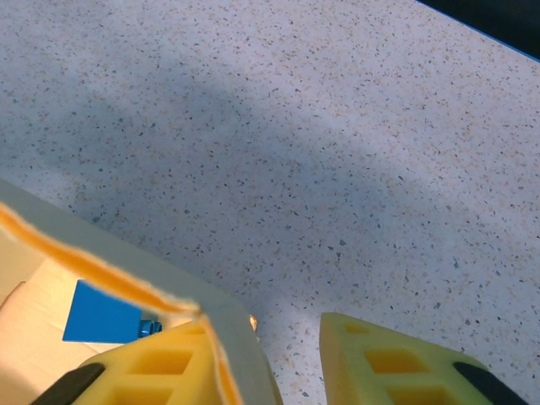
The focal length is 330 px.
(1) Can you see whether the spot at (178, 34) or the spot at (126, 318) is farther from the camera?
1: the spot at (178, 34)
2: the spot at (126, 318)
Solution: 1: the spot at (178, 34)
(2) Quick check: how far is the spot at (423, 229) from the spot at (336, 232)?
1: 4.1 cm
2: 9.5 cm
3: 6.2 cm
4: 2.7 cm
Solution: 3: 6.2 cm
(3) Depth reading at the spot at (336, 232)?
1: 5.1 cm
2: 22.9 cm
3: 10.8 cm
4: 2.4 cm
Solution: 2: 22.9 cm
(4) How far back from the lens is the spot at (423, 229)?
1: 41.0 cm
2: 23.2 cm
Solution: 2: 23.2 cm
